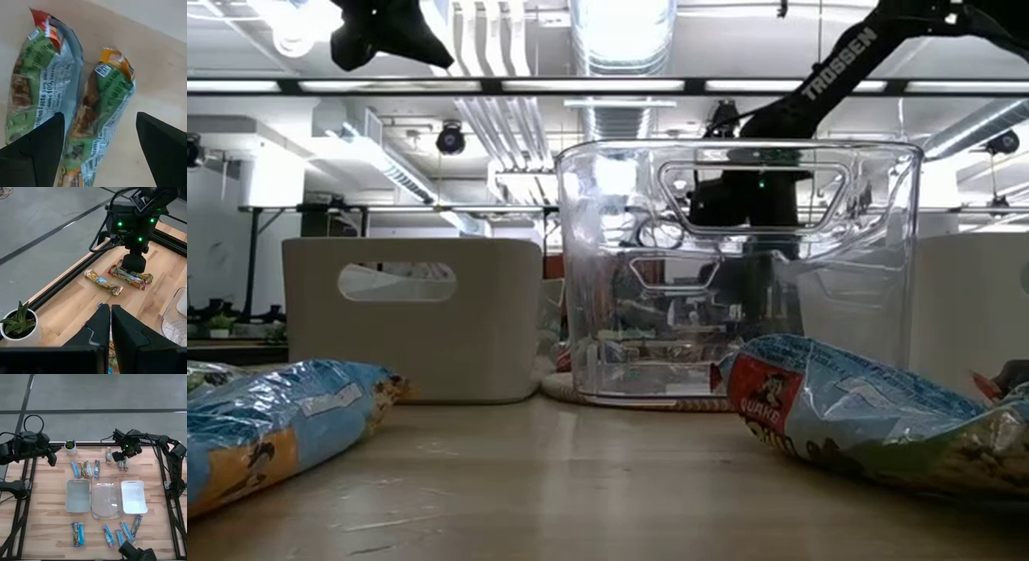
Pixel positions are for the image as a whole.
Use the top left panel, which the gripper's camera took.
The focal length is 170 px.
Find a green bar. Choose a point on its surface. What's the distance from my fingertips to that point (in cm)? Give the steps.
Where the fingertips would meet: at (104, 121), depth ≈ 10.9 cm
Green bar: at (102, 108), depth ≈ 10.0 cm
Ahead = object depth - fingertip depth = 10.0 - 10.9 = -0.9 cm
Right of the fingertips ≈ -0.2 cm
Down from the fingertips ≈ -0.9 cm
Straight-line distance = √(ahead² + right² + down²) = √((-0.9)² + (-0.2)² + (-0.9)²) = 1.3 cm
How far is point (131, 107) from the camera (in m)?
0.129
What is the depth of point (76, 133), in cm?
10.8
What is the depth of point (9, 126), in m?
0.110
